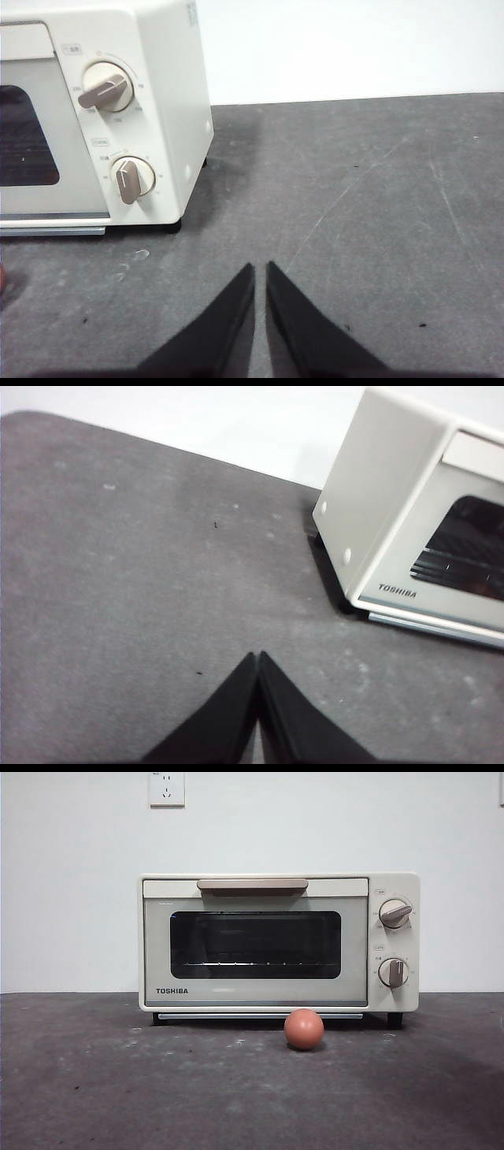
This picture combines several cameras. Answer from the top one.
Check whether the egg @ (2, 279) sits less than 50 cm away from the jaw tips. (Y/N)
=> Y
